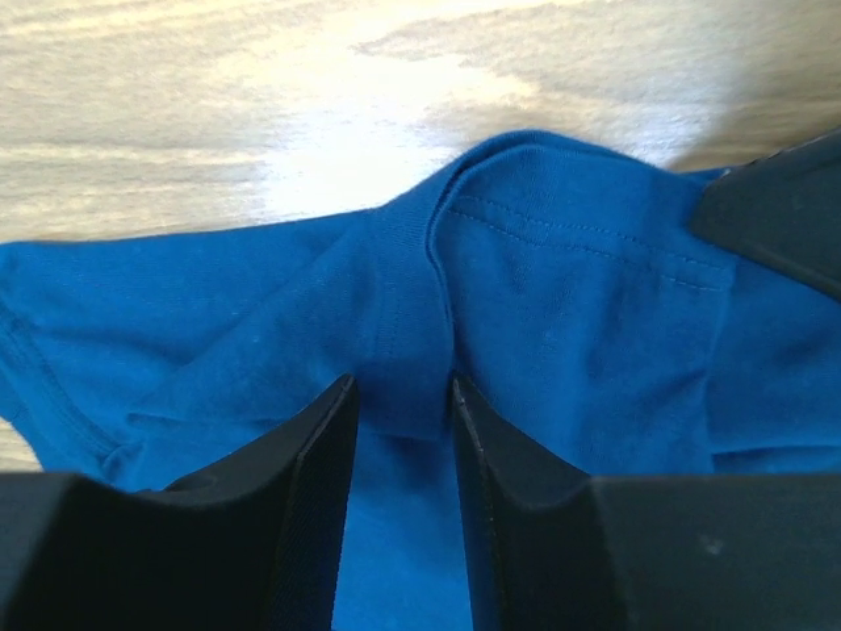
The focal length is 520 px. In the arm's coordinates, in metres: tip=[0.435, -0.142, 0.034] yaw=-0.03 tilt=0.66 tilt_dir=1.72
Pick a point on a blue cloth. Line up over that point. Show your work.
Blue cloth: pixel (542, 270)
Where the gripper would land: (401, 386)
Error right in the image ~ 0.038 m
Error up in the image ~ 0.033 m
Image right, in the arm's axes = (cos(yaw), sin(yaw)) = (cos(-0.03), sin(-0.03)) = (1.000, -0.030)
Image up, in the arm's axes = (-sin(yaw), cos(yaw)) = (0.030, 1.000)
Move = error right * image right + error up * image up = 0.038 * (1.000, -0.030) + 0.033 * (0.030, 1.000) = (0.039, 0.032) m
Target = tip + move = (0.435, -0.142) + (0.039, 0.032) = (0.474, -0.110) m
Distance to move = sqrt(0.039**2 + 0.032**2) = 0.050 m
Lined up to begin with (within 0.02 m)? 0.050 >= 0.02, so no
